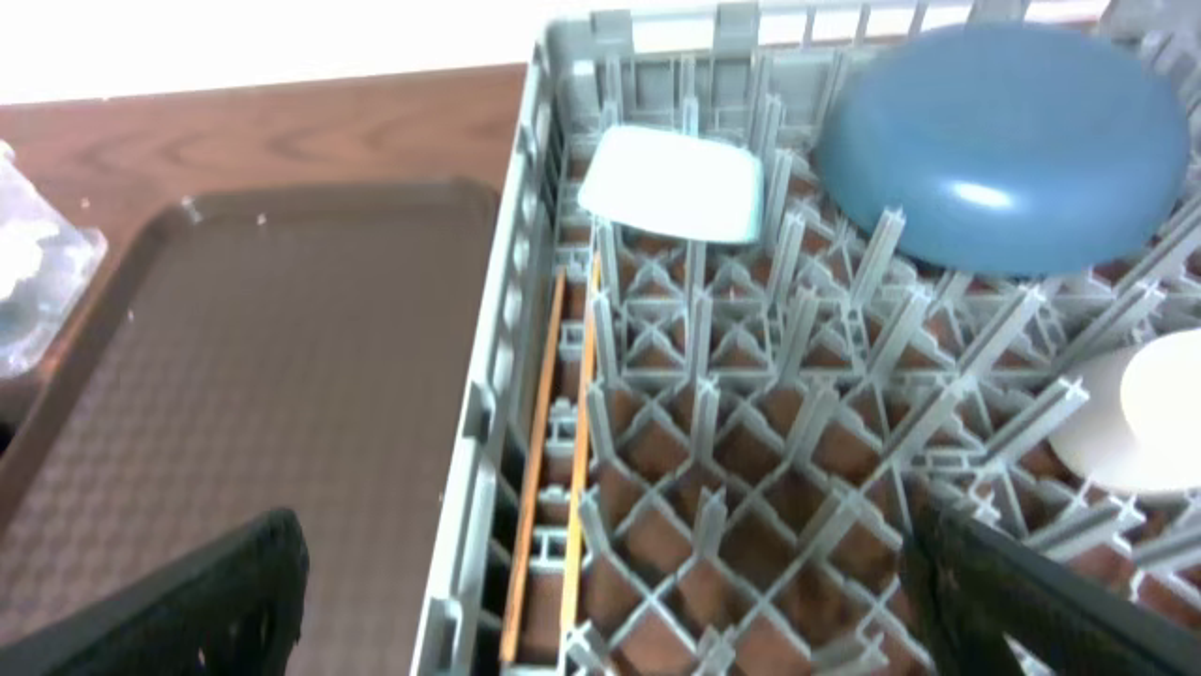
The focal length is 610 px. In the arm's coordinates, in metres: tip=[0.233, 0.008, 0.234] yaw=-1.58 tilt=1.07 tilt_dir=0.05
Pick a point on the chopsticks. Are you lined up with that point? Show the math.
Chopsticks: at (533, 470)
Spot straight below the gripper: below the picture
Gap right in the picture ~ -0.060 m
Gap up in the picture ~ 0.116 m
Picture right, in the arm's axes = (cos(yaw), sin(yaw)) = (cos(-1.58), sin(-1.58)) = (-0.009, -1.000)
Picture up, in the arm's axes = (-sin(yaw), cos(yaw)) = (1.000, -0.009)
Move = gap right * picture right + gap up * picture up = -0.060 * (-0.009, -1.000) + 0.116 * (1.000, -0.009) = (0.117, 0.059) m
Target = tip + move = (0.233, 0.008) + (0.117, 0.059) = (0.350, 0.067) m
Distance to move = sqrt(0.117**2 + 0.059**2) = 0.131 m
Lined up (within 0.02 m)? 0.131 >= 0.02, so no
